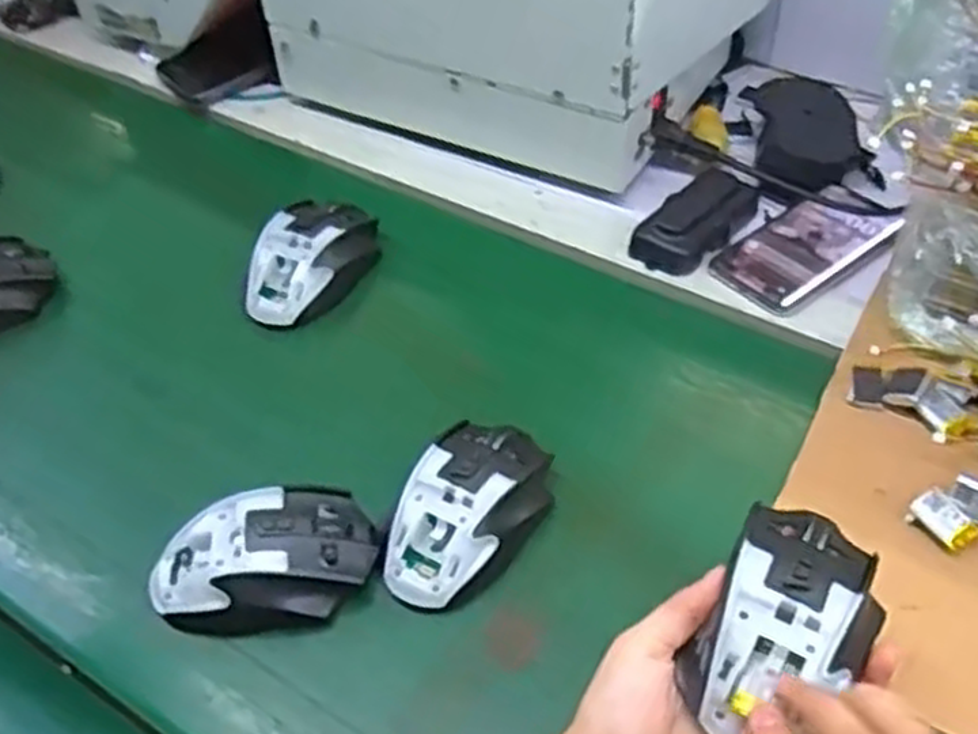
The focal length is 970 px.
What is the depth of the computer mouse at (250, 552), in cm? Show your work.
Opposite edges: (148, 576), (381, 546)
True span ≈ 12.3 cm
Apparent span = √((381 - 148)² + (576 - 546)²) = 235 px
Depth = focal length × true span / apparent span = 970 × 12.3 / 235 = 50.8 cm
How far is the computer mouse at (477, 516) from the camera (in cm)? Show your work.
Opposite edges: (523, 430), (397, 600)
True span ≈ 11.3 cm
Apparent span = √((523 - 397)² + (600 - 430)²) = 212 px
Depth = focal length × true span / apparent span = 970 × 11.3 / 212 = 51.7 cm
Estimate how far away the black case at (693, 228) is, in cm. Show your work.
Opposite edges: (646, 267), (741, 180)
True span ≈ 9.0 cm
Apparent span = √((741 - 646)² + (267 - 180)²) = 129 px
Depth = focal length × true span / apparent span = 970 × 9.0 / 129 = 67.7 cm
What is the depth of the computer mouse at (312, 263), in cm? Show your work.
Opposite edges: (250, 258), (379, 258)
True span ≈ 9.1 cm
Apparent span = 379 - 250 = 129 px
Depth = focal length × true span / apparent span = 970 × 9.1 / 129 = 68.4 cm
